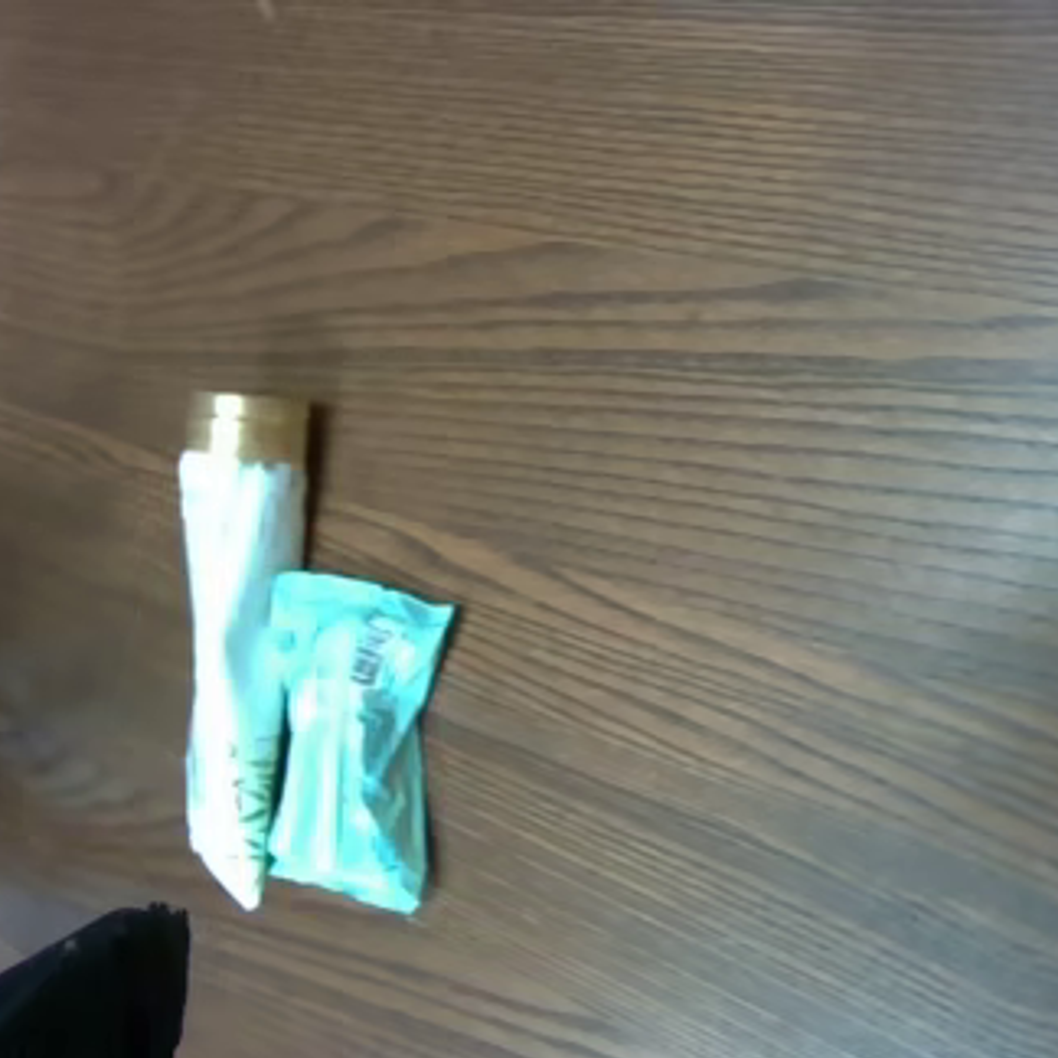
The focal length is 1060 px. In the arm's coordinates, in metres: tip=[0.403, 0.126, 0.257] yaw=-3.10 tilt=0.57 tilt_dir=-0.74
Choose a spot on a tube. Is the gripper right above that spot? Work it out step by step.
Tube: at (233, 667)
Spot straight below the gripper: (998, 666)
Gap right in the picture ≈ -0.290 m
Gap up in the picture ≈ -0.012 m
Picture right, in the arm's axes = (cos(yaw), sin(yaw)) = (cos(-3.10), sin(-3.10)) = (-0.999, -0.042)
Picture up, in the arm's axes = (-sin(yaw), cos(yaw)) = (0.042, -0.999)
Move = gap right × picture right + gap up × picture up = -0.290 × (-0.999, -0.042) + (-0.012) × (0.042, -0.999) = (0.289, 0.024) m
Goal = tip + move = (0.403, 0.126) + (0.289, 0.024) = (0.692, 0.150) m
Distance to move = √(0.289² + 0.024²) = 0.290 m
Lined up (within 0.02 m)? 0.290 ≥ 0.02, so no
